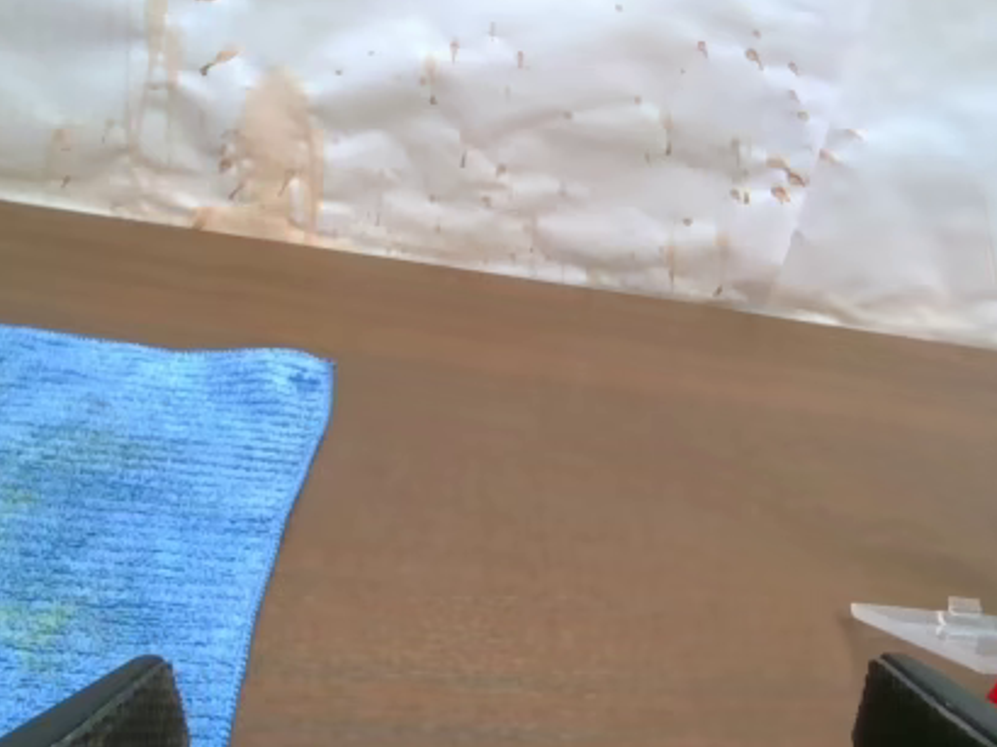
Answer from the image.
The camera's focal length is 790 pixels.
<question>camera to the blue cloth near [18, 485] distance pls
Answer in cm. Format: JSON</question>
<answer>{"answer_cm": 32.8}</answer>
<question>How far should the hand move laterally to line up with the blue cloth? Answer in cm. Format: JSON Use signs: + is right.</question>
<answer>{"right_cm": -21.5}</answer>
